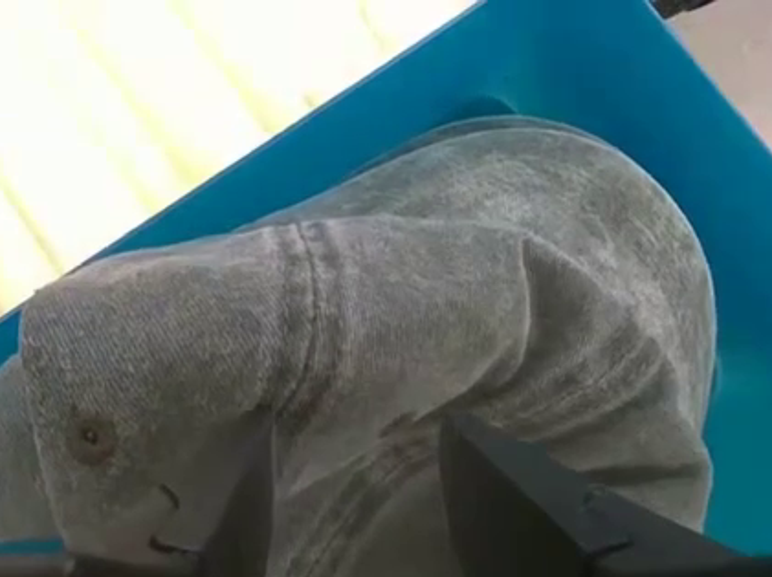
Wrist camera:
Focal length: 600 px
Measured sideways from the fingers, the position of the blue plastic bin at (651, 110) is 11.6 cm to the right.
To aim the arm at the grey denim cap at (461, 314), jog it 2.0 cm to the right and 1.7 cm up.
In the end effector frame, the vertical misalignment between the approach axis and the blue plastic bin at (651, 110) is 5.6 cm up.
